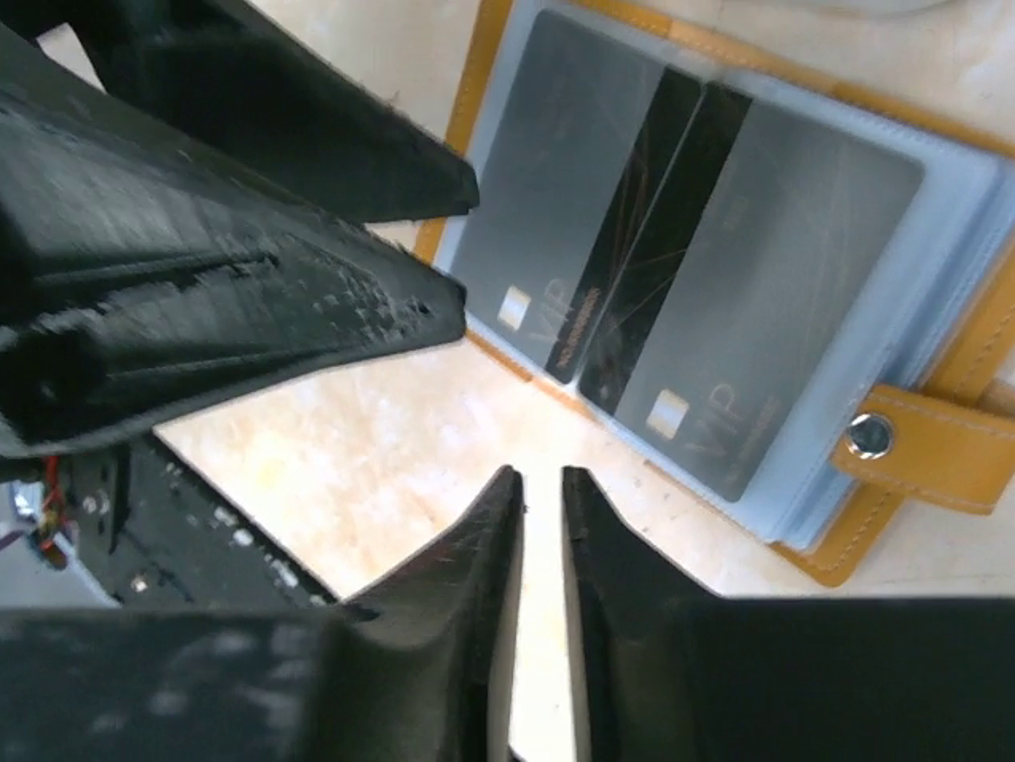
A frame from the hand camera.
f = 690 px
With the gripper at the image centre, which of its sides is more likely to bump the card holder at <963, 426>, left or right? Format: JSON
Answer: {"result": "right"}
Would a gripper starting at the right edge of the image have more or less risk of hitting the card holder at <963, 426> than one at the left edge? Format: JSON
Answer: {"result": "more"}
